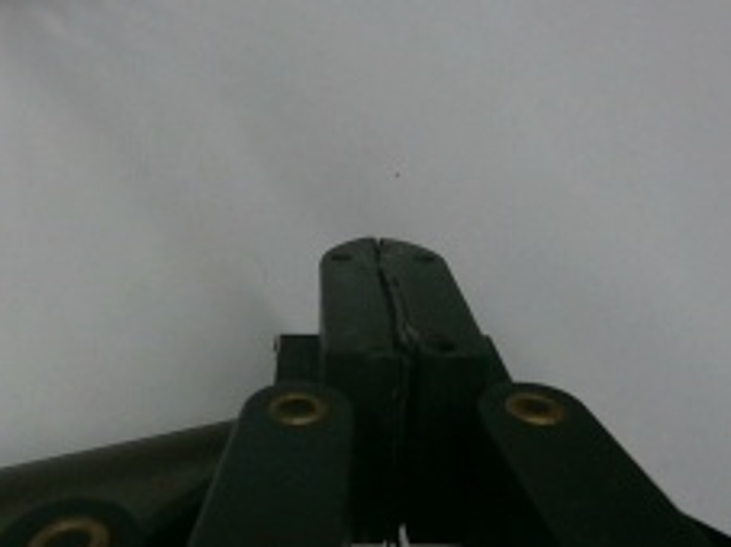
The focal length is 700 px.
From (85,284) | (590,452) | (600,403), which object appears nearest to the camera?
(590,452)

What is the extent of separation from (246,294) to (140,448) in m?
0.048

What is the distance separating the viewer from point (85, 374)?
0.114 m

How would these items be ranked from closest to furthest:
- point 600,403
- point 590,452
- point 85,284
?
point 590,452 → point 85,284 → point 600,403

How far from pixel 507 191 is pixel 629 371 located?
0.044 m

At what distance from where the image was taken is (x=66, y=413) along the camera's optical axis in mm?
112

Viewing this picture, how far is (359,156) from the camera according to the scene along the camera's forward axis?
14.2cm

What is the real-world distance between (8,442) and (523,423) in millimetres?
83

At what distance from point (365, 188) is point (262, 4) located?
0.047 meters

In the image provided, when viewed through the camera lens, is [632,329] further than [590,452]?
Yes

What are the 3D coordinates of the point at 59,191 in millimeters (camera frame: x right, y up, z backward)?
(-55, 15, -123)

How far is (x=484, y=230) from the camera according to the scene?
0.144m

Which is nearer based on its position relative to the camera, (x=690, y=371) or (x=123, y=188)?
(x=123, y=188)

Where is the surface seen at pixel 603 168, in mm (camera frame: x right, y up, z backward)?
(52, 23, -157)

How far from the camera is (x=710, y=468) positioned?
0.142 metres

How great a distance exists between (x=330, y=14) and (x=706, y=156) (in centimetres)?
9.3

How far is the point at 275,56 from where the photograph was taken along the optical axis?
144 millimetres

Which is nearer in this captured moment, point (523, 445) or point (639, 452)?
point (523, 445)

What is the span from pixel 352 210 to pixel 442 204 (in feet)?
0.063

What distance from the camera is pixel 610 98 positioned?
0.164 m

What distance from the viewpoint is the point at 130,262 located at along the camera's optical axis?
0.401 ft

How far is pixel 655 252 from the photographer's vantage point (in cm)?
15.4

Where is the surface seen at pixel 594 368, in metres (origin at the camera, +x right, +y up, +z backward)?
(0.045, -0.019, -0.141)
